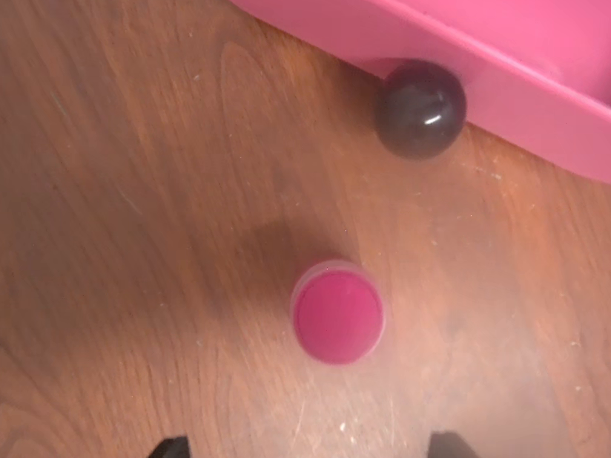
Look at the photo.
the spot at pixel x=170, y=288 observed depth ... 173 mm.
the spot at pixel x=544, y=181 camera depth ... 171 mm.
proximity winner the spot at pixel x=545, y=98 vs the spot at pixel x=476, y=261 ... The spot at pixel x=545, y=98.
